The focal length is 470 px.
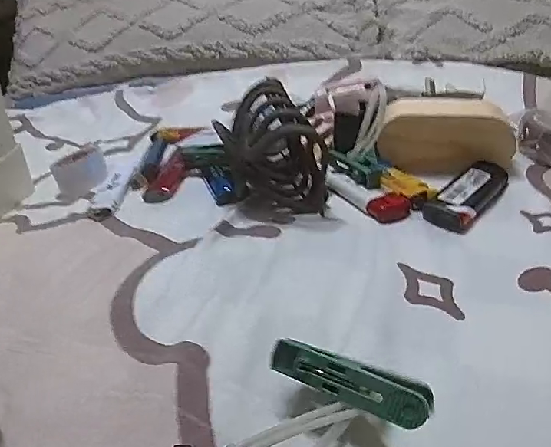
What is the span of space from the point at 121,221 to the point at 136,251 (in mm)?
49

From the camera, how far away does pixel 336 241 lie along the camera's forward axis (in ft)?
0.735

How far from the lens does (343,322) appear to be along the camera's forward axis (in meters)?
0.174

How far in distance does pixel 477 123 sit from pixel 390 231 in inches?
4.03

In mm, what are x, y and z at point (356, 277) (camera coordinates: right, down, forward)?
(34, 22, 197)

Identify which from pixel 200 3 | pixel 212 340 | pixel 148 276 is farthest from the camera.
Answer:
pixel 200 3

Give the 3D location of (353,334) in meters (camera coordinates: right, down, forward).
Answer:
(0.029, 0.039, 0.167)

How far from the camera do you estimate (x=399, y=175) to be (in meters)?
0.269

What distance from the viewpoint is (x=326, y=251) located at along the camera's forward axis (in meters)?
0.216

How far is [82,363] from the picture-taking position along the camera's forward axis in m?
0.173

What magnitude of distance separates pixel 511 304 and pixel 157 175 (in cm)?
25.1

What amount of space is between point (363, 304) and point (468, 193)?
0.343 feet

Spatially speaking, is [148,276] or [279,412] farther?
[148,276]

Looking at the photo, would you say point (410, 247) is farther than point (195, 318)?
Yes

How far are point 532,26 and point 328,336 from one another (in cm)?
60.0

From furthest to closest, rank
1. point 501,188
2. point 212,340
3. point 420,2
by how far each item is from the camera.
point 420,2, point 501,188, point 212,340

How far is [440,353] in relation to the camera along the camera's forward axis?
0.156m

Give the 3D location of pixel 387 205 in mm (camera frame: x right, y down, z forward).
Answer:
(57, -11, 239)

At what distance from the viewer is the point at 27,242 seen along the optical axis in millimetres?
291

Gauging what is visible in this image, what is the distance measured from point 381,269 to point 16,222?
281mm

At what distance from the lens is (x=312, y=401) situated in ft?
0.468

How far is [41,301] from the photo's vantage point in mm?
222

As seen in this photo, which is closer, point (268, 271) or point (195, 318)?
point (195, 318)
